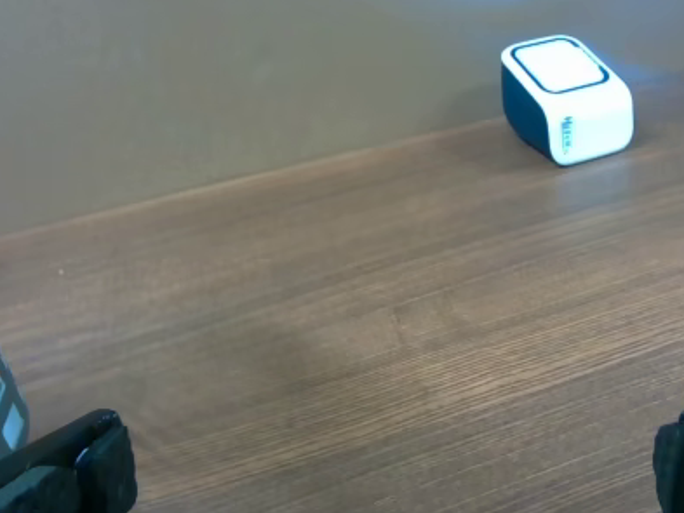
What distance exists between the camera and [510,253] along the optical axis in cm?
41.0

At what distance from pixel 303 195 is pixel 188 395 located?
0.25 meters

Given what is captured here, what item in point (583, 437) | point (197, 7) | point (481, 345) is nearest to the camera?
point (583, 437)

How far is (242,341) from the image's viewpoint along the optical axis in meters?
0.39

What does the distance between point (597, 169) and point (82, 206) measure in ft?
1.67

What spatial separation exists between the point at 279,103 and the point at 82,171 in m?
0.20

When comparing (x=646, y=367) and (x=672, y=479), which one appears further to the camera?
(x=646, y=367)

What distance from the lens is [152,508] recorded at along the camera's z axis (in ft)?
0.96

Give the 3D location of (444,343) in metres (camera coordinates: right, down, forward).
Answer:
(0.064, 0.054, 0.346)

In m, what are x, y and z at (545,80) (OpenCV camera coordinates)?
(0.188, -0.163, 0.501)

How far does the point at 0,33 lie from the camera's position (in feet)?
1.69

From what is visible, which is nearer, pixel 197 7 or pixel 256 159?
pixel 197 7

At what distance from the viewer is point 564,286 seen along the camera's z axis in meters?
0.37

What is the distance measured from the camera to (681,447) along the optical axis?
3.49 inches

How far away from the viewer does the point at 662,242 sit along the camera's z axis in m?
0.38

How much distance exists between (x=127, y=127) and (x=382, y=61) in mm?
261

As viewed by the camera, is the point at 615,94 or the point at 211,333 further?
the point at 615,94

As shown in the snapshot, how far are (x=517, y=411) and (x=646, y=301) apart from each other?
12.2 cm

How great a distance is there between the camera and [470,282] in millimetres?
390

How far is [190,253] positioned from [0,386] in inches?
8.98

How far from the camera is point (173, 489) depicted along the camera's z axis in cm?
30.0

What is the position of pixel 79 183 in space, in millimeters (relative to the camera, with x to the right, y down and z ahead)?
(-260, -74, 591)

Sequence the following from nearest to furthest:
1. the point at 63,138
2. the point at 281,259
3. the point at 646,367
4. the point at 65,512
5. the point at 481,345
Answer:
the point at 65,512, the point at 646,367, the point at 481,345, the point at 281,259, the point at 63,138
